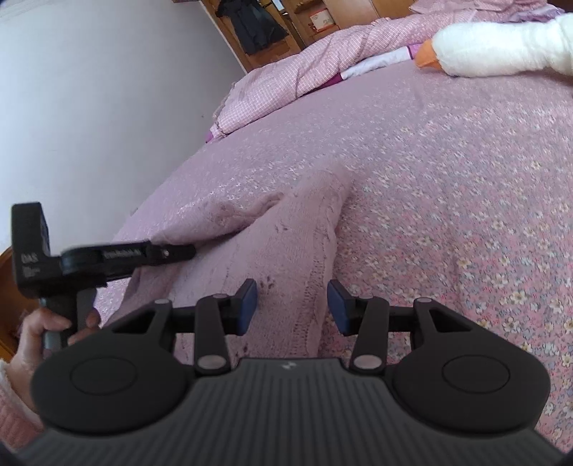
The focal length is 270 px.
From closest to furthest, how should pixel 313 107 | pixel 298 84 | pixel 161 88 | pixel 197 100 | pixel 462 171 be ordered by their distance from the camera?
1. pixel 462 171
2. pixel 313 107
3. pixel 298 84
4. pixel 161 88
5. pixel 197 100

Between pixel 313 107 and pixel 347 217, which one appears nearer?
pixel 347 217

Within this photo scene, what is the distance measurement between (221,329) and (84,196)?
6.437ft

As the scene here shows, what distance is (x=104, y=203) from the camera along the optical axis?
5.147ft

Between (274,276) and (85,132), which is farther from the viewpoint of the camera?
(85,132)

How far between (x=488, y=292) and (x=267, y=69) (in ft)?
4.67

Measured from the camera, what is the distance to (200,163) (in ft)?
2.92

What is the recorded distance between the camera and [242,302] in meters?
0.10

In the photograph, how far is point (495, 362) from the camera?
45 millimetres

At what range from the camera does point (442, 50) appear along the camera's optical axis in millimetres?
409

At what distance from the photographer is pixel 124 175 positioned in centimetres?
174.3

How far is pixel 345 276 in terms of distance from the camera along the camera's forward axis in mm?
216

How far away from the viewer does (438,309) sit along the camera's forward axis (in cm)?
7.9

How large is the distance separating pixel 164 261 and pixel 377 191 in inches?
9.09

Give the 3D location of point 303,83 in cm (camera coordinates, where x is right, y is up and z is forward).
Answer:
(4.7, 55.1, 95.8)

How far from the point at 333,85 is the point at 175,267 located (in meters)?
0.94

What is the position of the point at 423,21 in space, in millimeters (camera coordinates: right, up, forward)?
(509, 772, 710)

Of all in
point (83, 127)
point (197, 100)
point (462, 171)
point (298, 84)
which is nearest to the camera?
point (462, 171)

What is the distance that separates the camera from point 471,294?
0.472ft

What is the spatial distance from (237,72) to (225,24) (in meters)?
0.77

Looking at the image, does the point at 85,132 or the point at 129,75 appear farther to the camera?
the point at 129,75

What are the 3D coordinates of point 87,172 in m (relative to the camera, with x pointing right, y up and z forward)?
(-1.445, 0.349, 1.458)

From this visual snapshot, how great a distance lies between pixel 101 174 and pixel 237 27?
2433 millimetres
